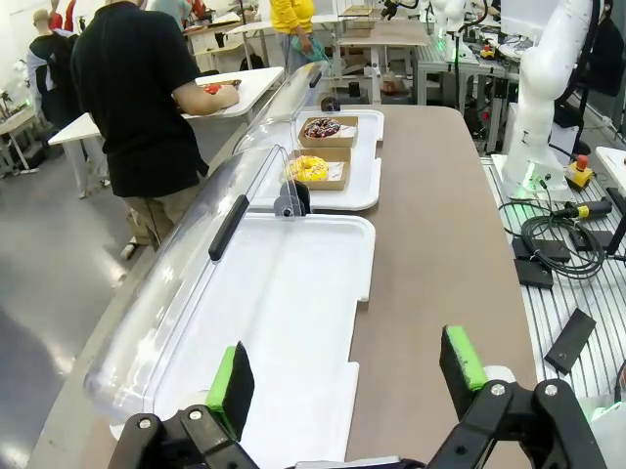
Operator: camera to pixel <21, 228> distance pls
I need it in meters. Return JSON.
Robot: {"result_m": 2.487}
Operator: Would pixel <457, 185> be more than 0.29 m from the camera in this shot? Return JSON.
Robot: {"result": true}
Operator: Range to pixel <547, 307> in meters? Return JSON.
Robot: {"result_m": 0.613}
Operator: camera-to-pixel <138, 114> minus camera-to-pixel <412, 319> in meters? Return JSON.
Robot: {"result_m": 0.349}
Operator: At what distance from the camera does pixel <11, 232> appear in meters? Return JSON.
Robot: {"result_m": 2.476}
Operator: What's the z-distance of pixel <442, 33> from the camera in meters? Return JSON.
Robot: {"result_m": 2.500}
